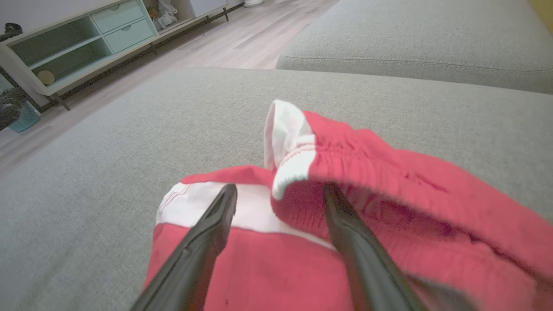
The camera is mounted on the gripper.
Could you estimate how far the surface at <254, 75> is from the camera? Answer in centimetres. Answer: approximately 36.3 cm
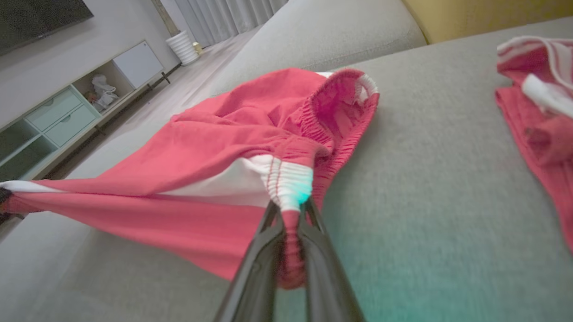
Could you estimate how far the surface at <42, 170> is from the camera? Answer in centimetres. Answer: approximately 165.1 cm
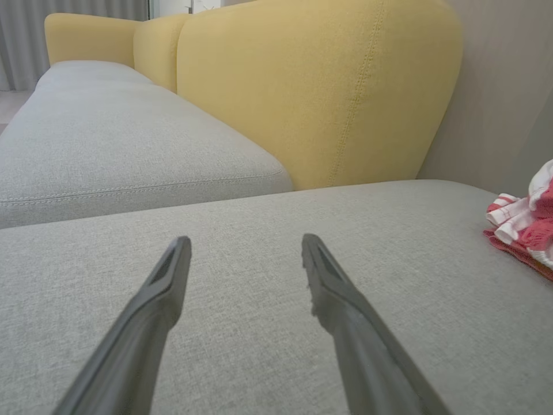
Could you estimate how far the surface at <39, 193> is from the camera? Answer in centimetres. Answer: approximately 34.8 cm
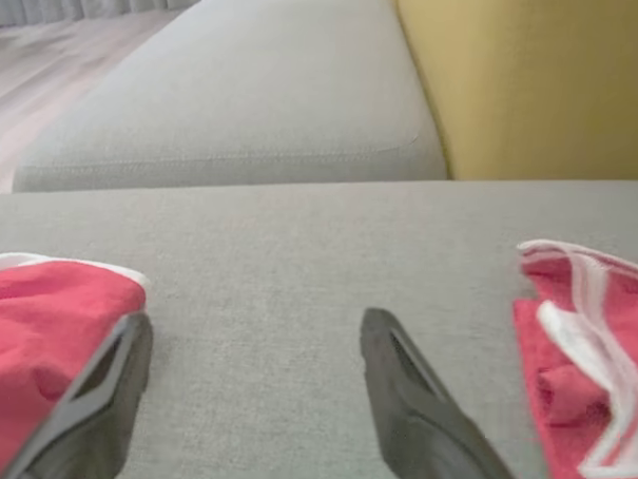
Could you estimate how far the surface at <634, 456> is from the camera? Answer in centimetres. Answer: approximately 19.5 cm
